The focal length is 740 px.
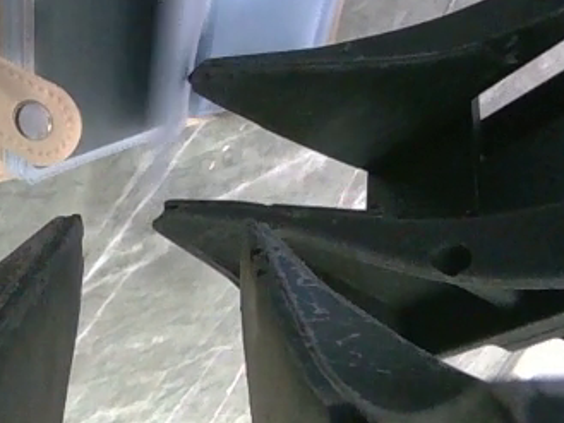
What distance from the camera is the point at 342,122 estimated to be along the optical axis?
25.2 cm

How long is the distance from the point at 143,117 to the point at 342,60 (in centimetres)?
6.7

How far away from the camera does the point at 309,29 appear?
27.8 cm

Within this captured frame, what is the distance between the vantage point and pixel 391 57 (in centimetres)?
22.8

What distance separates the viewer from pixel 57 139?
0.168 meters

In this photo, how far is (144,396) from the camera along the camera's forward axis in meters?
0.355

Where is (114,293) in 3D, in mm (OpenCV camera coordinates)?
(-68, 33, 295)

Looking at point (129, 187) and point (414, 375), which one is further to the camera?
point (129, 187)

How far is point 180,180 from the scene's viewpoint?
0.288 meters

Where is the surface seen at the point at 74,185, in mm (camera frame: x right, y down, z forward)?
(-71, -9, 248)

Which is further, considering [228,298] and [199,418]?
[199,418]

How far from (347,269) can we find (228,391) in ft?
0.756

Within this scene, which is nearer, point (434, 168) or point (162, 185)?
point (434, 168)

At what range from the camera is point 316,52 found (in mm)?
234

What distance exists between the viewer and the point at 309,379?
0.075 m

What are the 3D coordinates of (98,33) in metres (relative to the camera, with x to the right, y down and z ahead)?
(-0.053, -0.052, 0.207)

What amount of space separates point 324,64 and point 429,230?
0.221ft

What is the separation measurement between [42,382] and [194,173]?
19.1 cm

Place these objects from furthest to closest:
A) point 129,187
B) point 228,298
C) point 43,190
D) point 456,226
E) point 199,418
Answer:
1. point 199,418
2. point 228,298
3. point 129,187
4. point 43,190
5. point 456,226

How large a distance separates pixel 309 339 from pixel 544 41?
164mm

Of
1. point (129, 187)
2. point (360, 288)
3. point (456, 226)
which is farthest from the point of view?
point (129, 187)

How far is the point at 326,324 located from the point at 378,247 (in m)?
0.102

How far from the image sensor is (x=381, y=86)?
0.237m
